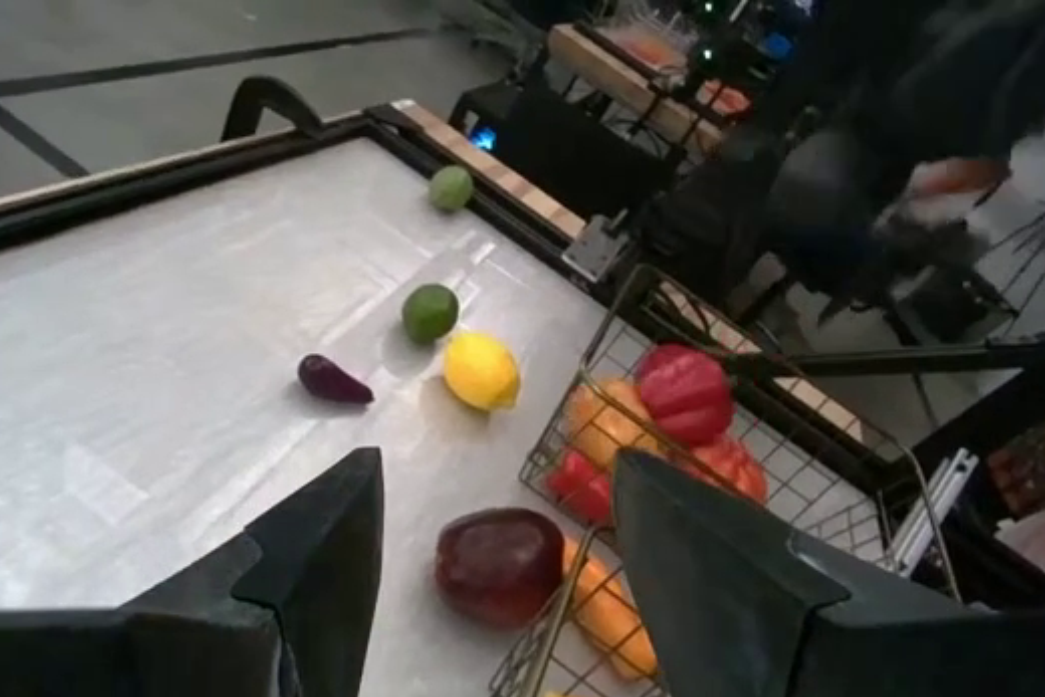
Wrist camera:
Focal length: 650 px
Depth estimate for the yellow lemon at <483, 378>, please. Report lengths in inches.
about 19.6 inches
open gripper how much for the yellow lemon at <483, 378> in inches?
about 2.2 inches
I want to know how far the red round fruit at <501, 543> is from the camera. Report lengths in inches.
about 14.4 inches
